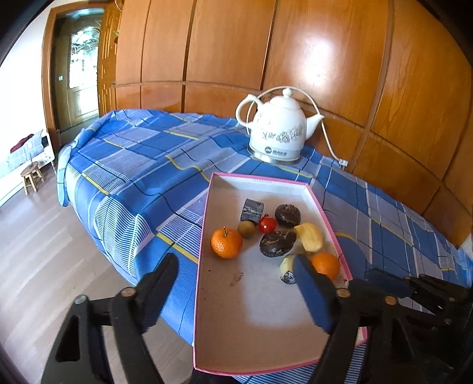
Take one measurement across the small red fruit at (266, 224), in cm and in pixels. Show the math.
Real span ~ 2.6 cm
Edges: (262, 233), (271, 217)
Span in the image = sqrt((271 - 262)**2 + (233 - 217)**2) = 18 px
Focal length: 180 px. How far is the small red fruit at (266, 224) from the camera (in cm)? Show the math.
Distance = focal length * real span / span in the image = 180 * 2.6 / 18 = 26.0 cm
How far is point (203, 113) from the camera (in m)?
0.73
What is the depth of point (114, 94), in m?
0.94
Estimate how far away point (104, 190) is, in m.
0.30
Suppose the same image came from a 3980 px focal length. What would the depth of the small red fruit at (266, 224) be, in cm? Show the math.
Distance = focal length * real span / span in the image = 3980 * 2.6 / 18 = 574.9 cm
